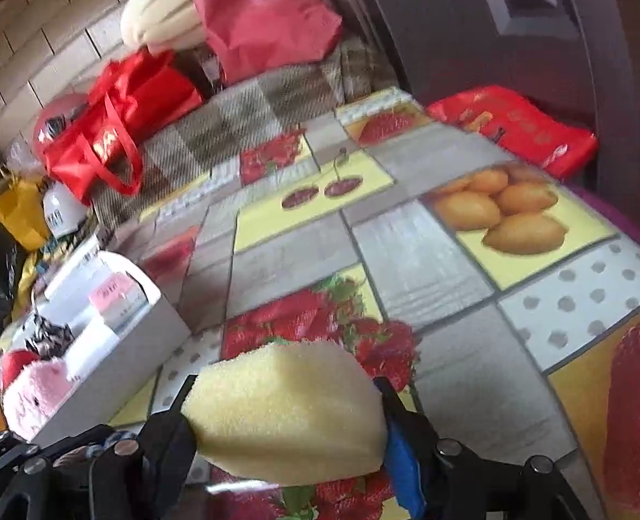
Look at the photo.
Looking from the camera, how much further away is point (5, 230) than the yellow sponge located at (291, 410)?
Roughly 63.8 centimeters
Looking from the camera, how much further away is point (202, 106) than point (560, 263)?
Roughly 47.8 centimeters
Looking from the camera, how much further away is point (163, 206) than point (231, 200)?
Roughly 9.5 centimeters
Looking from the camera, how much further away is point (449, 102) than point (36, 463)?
Roughly 54.8 centimeters
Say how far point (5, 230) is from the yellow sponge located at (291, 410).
Roughly 118.3 centimeters
